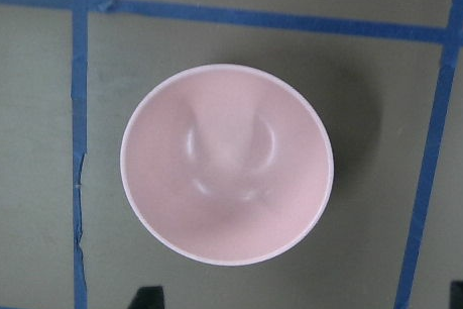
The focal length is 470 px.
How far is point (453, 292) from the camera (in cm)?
14.4
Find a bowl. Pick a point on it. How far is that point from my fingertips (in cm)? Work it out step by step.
Where the fingertips would meet: at (304, 294), depth ~ 16.0 cm
Bowl: at (228, 165), depth ~ 31.6 cm
Forward = object depth - fingertip depth = 31.6 - 16.0 = 15.6 cm
Right of the fingertips ~ -3.9 cm
Down from the fingertips ~ -3.1 cm
Straight-line distance = sqrt(forward**2 + right**2 + down**2) = sqrt(15.6**2 + (-3.9)**2 + (-3.1)**2) = 16.4 cm
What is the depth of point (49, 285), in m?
0.347
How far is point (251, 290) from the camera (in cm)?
34.2
